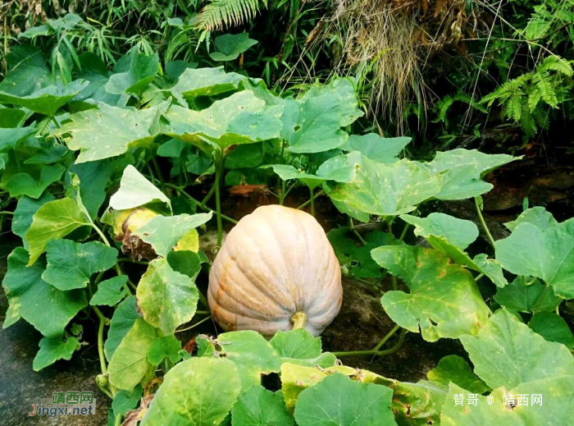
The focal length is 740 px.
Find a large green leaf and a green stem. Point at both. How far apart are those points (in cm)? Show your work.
Large green leaf: pixel (225, 123), depth ≈ 173.7 cm
Green stem: pixel (218, 205), depth ≈ 177.5 cm
Offset across the image ≈ 19.4 cm
Depth offset = 177.5 - 173.7 = 3.8 cm
Distance = sqrt(offset across the image^2 + depth offset^2) = sqrt(19.4^2 + 3.8^2) = 19.8 cm
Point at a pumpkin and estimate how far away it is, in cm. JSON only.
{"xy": [275, 274], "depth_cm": 158.3}
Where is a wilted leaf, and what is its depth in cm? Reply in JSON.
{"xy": [166, 296], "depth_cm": 143.1}
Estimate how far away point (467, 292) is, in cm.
150.0
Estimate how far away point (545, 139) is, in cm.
236.6
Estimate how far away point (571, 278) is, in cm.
149.5
